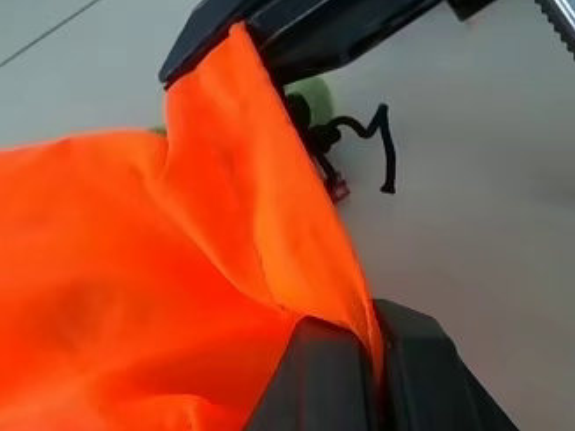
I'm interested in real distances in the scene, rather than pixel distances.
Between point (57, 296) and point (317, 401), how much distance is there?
99 mm

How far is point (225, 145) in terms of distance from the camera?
0.140m

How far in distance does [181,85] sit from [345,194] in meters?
0.062

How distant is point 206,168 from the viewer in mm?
141

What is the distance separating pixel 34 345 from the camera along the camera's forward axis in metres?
0.149

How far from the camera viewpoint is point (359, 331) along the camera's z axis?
0.085 metres

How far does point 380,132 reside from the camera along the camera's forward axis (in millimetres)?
212

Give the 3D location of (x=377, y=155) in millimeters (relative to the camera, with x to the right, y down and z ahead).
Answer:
(26, -17, 205)

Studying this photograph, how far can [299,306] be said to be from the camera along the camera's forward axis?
0.337 ft

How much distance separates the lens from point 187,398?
114 millimetres

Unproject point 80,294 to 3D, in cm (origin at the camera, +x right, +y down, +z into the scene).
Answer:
(-4.6, 1.8, 15.2)

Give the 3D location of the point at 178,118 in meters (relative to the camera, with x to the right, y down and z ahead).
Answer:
(-0.023, -0.020, 0.147)

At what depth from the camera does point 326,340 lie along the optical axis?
3.20 inches

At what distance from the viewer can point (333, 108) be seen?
0.225 meters

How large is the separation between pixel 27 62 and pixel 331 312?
27.0cm
